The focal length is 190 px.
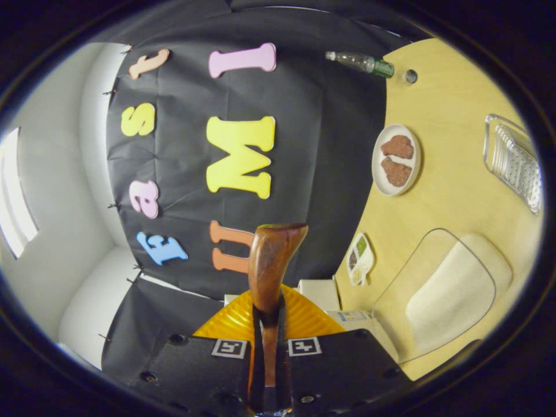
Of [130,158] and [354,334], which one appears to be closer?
[354,334]

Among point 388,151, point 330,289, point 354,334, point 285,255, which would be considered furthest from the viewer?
point 330,289

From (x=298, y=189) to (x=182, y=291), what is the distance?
39.46 inches

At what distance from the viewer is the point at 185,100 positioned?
600mm

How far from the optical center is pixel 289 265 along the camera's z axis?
825mm

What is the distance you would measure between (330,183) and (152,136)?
866 mm

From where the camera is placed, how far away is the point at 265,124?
63.5 centimetres

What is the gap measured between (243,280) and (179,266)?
16.07 inches

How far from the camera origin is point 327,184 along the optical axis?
69.7cm

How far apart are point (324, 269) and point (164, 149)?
993mm

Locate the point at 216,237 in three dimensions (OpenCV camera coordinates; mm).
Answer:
(-291, 156, 844)

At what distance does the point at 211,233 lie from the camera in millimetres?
844

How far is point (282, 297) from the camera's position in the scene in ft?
0.37

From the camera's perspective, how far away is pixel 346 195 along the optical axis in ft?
2.31

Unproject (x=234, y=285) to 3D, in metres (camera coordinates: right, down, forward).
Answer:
(-0.226, 0.463, 0.889)

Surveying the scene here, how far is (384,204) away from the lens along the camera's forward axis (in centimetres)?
50.1

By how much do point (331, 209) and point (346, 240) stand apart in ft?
0.58

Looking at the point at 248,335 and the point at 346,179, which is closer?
the point at 248,335

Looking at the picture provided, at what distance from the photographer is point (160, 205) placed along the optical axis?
839 millimetres

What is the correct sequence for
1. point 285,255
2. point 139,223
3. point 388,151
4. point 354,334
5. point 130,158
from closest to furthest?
1. point 354,334
2. point 285,255
3. point 388,151
4. point 130,158
5. point 139,223

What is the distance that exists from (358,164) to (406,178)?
29.3 centimetres

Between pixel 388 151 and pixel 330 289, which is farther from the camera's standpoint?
pixel 330 289

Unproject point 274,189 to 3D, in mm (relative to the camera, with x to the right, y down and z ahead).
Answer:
(-12, -89, 749)
